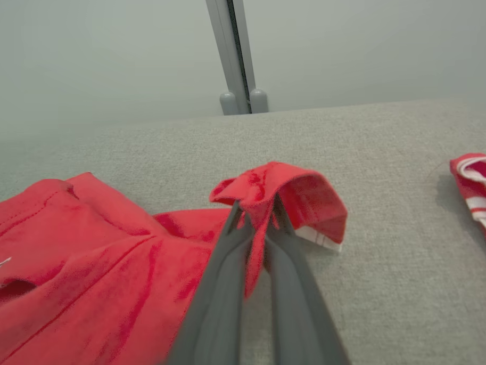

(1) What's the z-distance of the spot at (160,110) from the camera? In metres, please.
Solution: 0.653 m
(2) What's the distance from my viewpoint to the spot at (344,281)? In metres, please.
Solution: 0.162 m
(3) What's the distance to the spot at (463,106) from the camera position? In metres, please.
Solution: 0.275 m
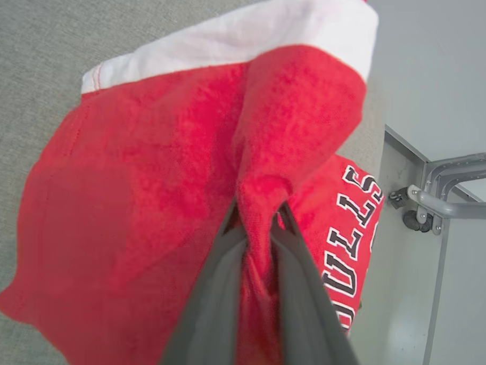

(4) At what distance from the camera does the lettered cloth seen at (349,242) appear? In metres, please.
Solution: 0.221 m
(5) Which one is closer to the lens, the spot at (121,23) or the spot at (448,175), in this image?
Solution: the spot at (121,23)
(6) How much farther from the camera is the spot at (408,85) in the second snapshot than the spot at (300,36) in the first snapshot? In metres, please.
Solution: 0.102 m
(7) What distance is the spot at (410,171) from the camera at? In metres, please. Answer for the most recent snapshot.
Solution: 0.811 m
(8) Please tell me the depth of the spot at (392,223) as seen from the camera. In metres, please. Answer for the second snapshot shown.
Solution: 0.760 m
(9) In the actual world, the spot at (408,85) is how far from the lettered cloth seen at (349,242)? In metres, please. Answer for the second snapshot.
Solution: 0.551 m
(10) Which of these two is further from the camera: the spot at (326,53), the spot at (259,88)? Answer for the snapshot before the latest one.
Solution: the spot at (259,88)
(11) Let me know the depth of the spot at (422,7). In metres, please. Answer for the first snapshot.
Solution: 0.413 m
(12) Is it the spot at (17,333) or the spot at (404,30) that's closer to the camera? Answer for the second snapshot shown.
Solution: the spot at (17,333)
